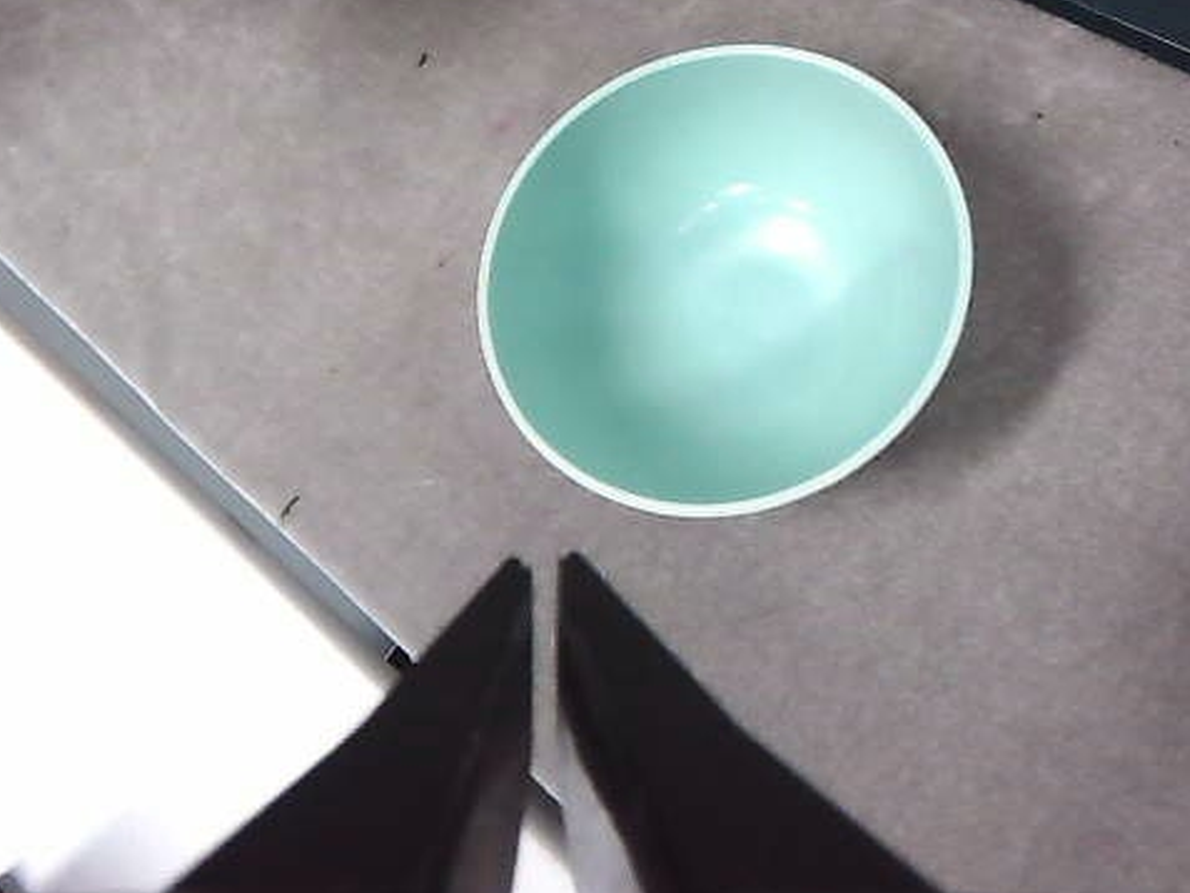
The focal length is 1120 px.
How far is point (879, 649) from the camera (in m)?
0.285
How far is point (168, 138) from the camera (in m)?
0.423
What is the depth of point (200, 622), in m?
0.358
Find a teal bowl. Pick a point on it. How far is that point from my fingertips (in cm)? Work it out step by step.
Where the fingertips would meet: at (547, 593), depth ≈ 12.3 cm
Teal bowl: at (727, 263), depth ≈ 31.7 cm
Forward = object depth - fingertip depth = 31.7 - 12.3 = 19.4 cm
Right of the fingertips ≈ 5.2 cm
Down from the fingertips ≈ -4.7 cm
Straight-line distance = sqrt(forward^2 + right^2 + down^2) = sqrt(19.4^2 + 5.2^2 + (-4.7)^2) = 20.6 cm
